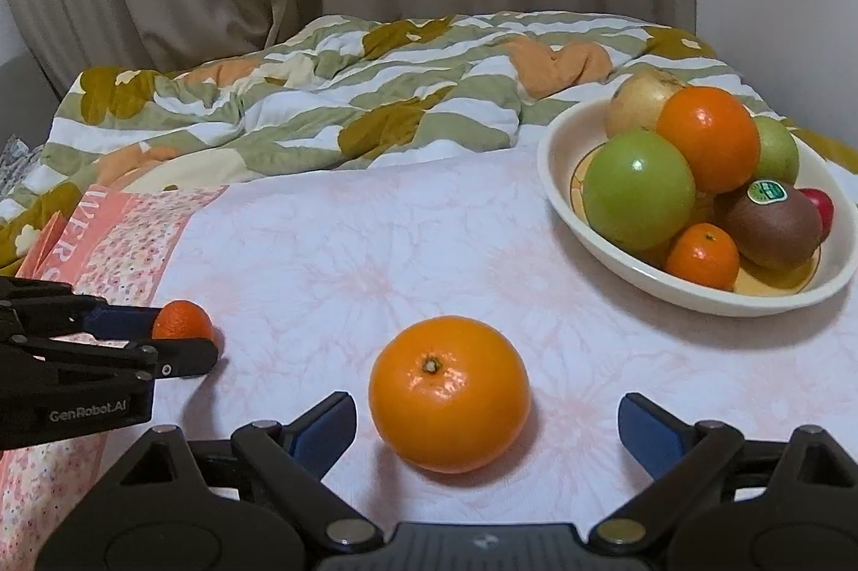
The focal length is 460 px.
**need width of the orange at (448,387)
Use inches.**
2 inches

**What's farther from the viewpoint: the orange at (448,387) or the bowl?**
The bowl

